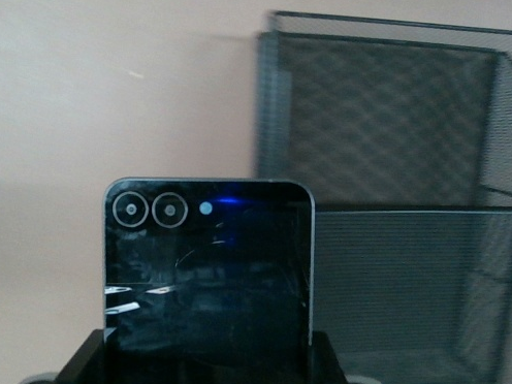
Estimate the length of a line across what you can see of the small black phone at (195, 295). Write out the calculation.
Physical size ≈ 7.3 cm
Edge pixels: (104, 294), (310, 297)
Size in the image = √((310 − 104)² + (297 − 294)²) = 206 px
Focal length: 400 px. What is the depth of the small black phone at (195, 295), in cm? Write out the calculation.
Depth = focal length × physical size / size in the image = 400 × 7.3 / 206 = 14.2 cm
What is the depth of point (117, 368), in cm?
14.2
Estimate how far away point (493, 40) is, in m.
0.386
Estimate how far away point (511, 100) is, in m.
0.375
